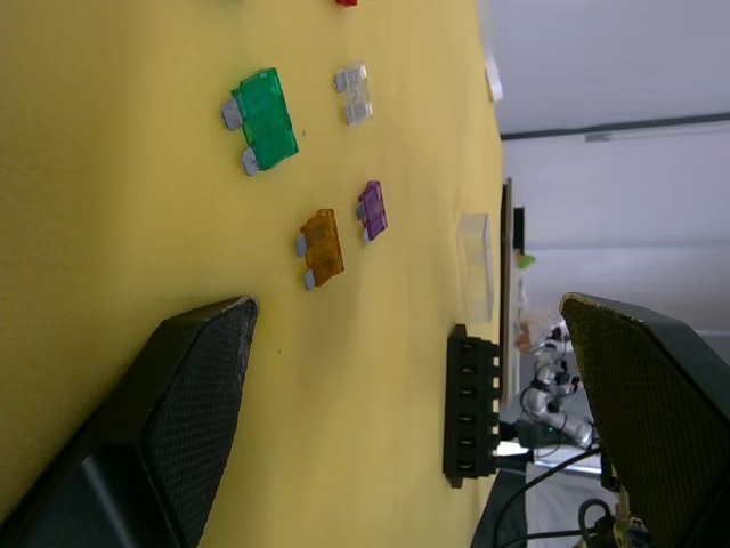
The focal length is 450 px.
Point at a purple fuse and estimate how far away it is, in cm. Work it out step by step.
Pixel: (371, 208)
Endpoints: (366, 185), (375, 237)
Size in the image = sqrt((375 - 366)**2 + (237 - 185)**2) = 53 px
True size ~ 1.9 cm
Distance from the camera = focal length * true size / size in the image = 450 * 1.9 / 53 = 16.1 cm
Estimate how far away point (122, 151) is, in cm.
6.7
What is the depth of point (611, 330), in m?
0.079
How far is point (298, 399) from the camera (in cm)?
11.2
